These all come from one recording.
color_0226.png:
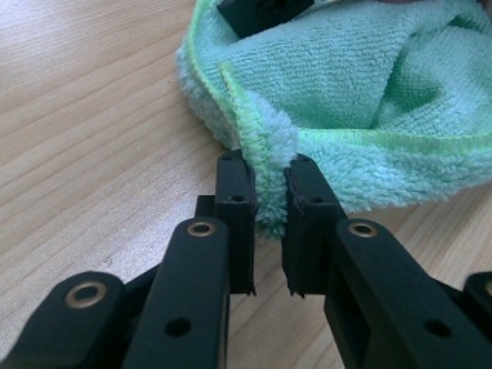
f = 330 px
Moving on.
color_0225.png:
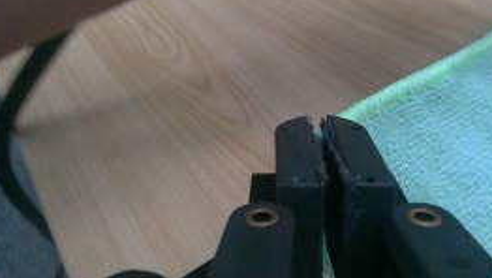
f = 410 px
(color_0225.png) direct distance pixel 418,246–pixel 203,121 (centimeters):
16
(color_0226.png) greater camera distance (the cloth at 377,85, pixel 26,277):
cloth at 377,85
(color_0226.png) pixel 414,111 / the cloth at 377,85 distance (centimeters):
2
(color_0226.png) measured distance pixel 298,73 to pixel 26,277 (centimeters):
11
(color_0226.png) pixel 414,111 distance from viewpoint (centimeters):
13
